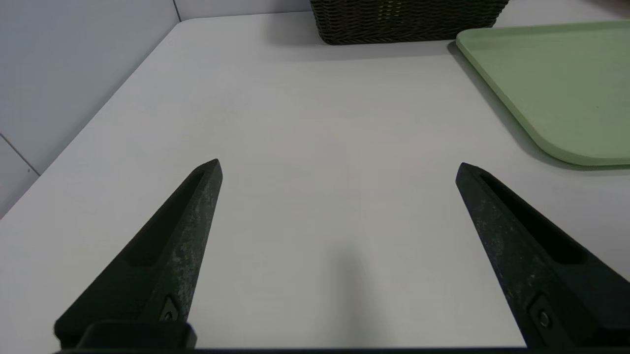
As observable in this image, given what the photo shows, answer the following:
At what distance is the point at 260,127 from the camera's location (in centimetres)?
30.9

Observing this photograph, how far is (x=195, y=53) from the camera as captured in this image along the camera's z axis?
17.81 inches

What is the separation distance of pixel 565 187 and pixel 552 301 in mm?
204

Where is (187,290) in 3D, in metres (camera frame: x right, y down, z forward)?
(-0.035, 0.030, 0.087)

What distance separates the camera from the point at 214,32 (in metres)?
0.515

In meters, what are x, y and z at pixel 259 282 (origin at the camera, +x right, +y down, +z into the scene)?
(-0.033, 0.062, 0.191)

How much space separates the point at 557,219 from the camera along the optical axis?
0.210 m

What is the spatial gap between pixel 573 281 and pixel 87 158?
1.149 ft

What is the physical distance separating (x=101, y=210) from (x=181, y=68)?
25.0 cm

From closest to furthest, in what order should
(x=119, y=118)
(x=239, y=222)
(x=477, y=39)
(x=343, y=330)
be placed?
(x=343, y=330) → (x=239, y=222) → (x=119, y=118) → (x=477, y=39)

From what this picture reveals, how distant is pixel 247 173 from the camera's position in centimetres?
26.3

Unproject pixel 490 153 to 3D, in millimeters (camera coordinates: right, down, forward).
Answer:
(146, -21, 261)

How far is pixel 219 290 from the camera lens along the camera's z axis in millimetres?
189

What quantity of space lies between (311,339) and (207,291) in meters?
0.068

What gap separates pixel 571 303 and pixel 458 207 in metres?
0.163

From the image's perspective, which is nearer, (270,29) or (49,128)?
(49,128)

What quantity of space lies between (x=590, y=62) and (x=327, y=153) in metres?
0.329

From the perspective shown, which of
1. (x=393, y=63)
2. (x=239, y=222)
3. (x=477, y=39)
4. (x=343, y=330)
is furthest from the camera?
(x=477, y=39)

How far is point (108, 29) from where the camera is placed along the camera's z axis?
0.382 metres

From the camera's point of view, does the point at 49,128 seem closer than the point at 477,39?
Yes

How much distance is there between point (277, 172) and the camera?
260 millimetres

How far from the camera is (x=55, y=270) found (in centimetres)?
20.6

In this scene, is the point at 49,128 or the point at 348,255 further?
the point at 49,128
